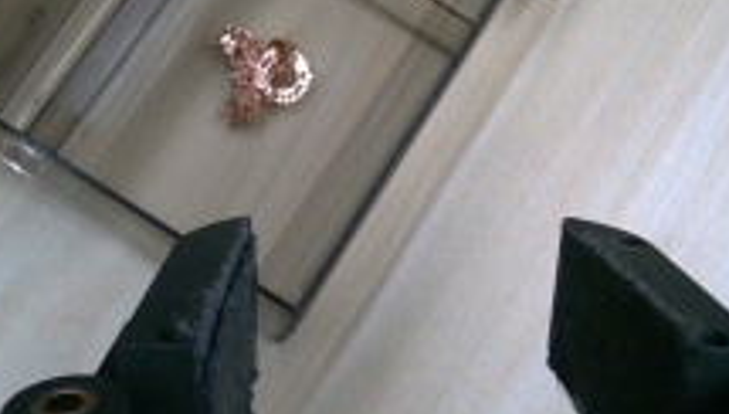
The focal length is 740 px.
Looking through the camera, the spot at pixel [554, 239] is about 172 mm away.
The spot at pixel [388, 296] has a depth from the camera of 166 mm.
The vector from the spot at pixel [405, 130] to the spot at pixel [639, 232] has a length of 60 mm.
